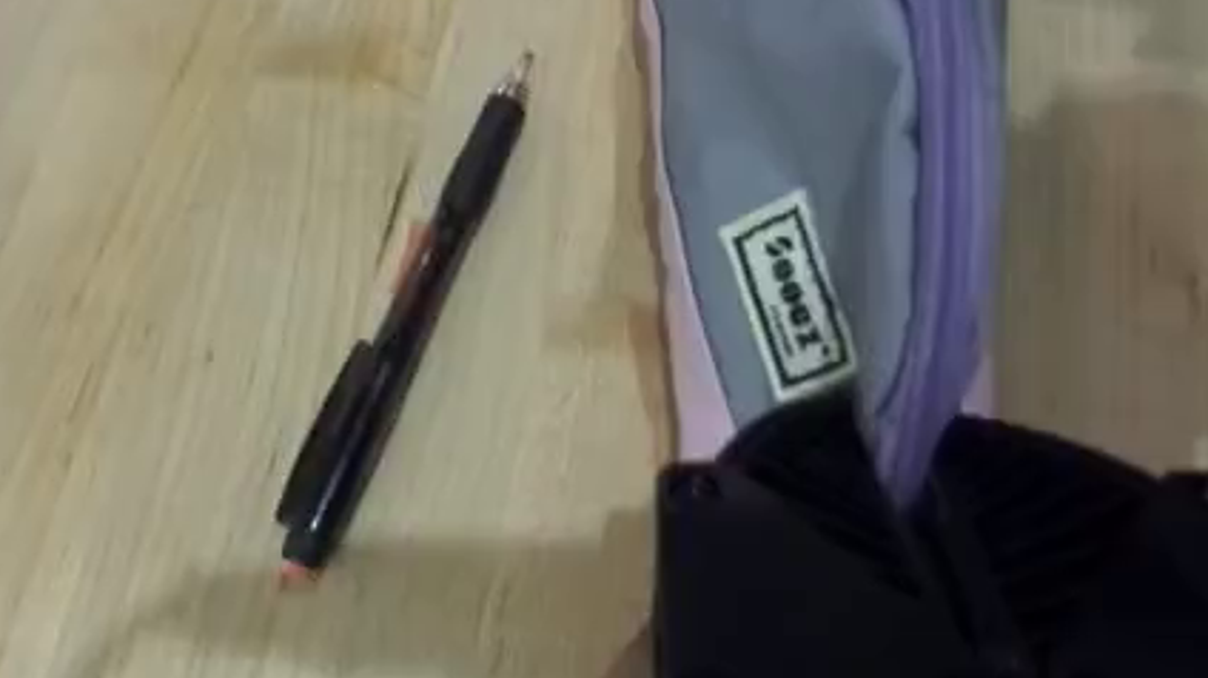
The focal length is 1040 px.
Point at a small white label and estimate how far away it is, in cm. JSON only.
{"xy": [770, 237], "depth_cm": 21.4}
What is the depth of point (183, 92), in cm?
27.4
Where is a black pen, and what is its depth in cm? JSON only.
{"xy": [346, 440], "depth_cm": 24.0}
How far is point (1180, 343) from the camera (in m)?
0.270
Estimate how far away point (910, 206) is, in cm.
18.1
